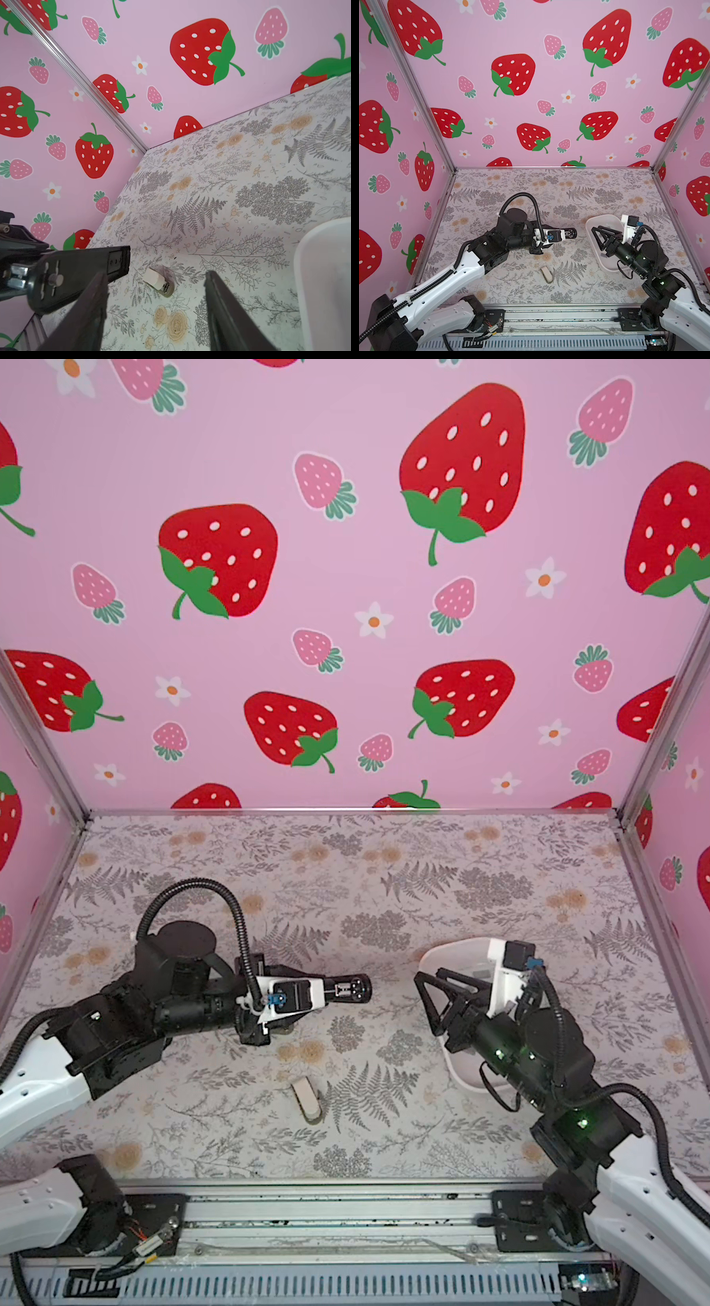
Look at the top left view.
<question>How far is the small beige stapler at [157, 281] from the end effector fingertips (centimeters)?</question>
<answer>28.0 cm</answer>
